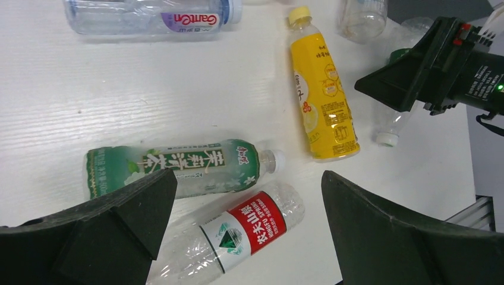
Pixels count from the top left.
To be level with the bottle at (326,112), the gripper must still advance 16.7 cm.
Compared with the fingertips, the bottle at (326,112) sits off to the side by 9.6 cm right.
